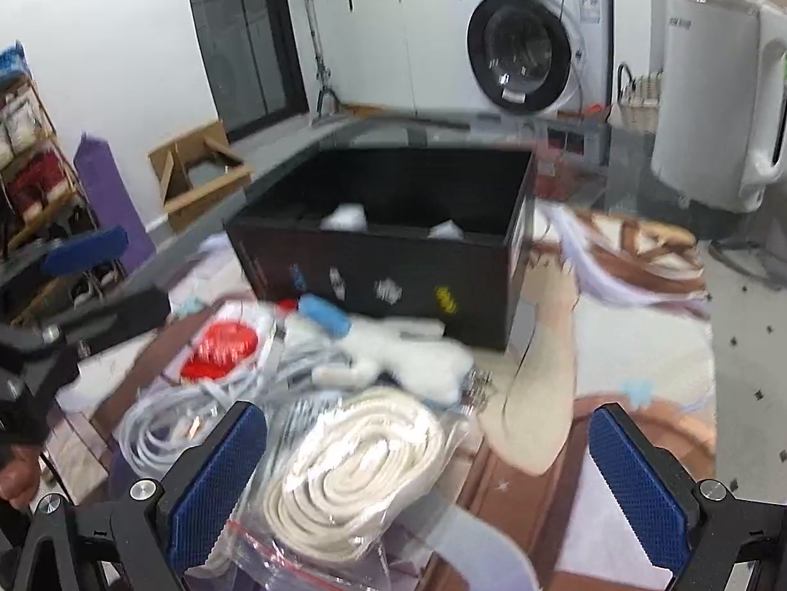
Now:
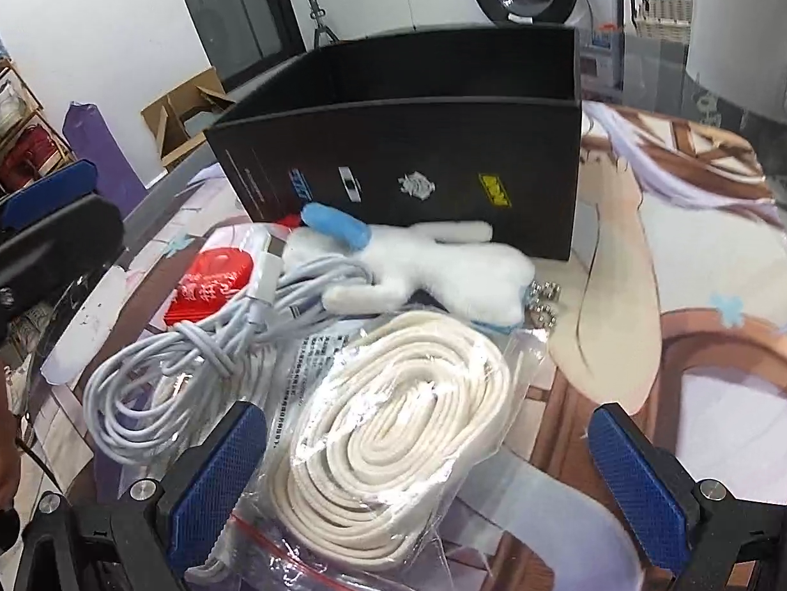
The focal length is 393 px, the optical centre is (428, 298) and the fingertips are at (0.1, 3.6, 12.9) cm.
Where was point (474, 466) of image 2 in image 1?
[413, 501]
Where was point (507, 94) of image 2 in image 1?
[463, 227]
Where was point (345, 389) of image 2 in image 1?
[324, 441]
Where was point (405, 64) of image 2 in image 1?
[392, 173]
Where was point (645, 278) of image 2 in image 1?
[566, 369]
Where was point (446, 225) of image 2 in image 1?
[409, 320]
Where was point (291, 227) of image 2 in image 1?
[288, 309]
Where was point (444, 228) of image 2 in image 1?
[408, 323]
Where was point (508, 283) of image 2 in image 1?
[449, 373]
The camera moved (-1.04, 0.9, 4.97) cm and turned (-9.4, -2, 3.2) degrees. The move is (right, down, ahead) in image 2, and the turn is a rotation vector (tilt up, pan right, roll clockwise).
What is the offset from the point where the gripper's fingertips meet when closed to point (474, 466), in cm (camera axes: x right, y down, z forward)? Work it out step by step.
Same point in image 1: (413, 501)
Lens distortion: too large to triangulate
Depth ~ 11.7 cm
Right of the camera ~ 1.5 cm
Down from the camera ~ 5.4 cm
From the fingertips = (right, down, depth) - fingertips = (1.5, 5.4, 11.7) - (0.1, 3.6, 12.9) = (1.4, 1.8, -1.2) cm
If I closed now, would that point be between the fingertips? maybe
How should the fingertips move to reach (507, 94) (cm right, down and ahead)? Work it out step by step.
Same point in image 1: (463, 227)
Lens distortion: too large to triangulate
Depth ~ 21.6 cm
Right of the camera ~ 4.9 cm
Down from the camera ~ -12.6 cm
From the fingertips = (right, down, depth) - fingertips = (4.9, -12.6, 21.6) - (0.1, 3.6, 12.9) = (4.8, -16.2, 8.7) cm
If I closed now, would that point be between the fingertips? no
